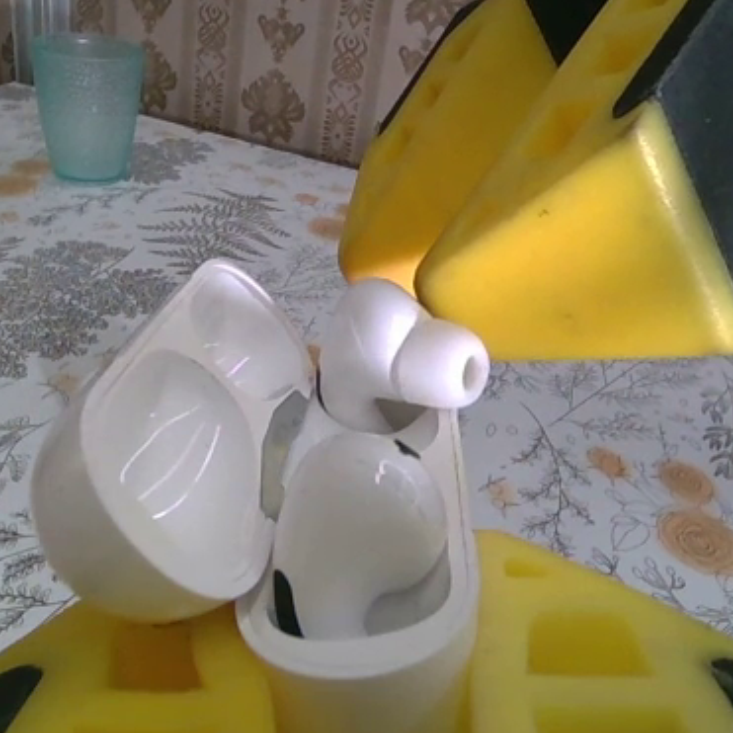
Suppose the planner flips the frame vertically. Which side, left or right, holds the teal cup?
Left.
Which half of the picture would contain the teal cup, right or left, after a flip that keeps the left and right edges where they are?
Left.
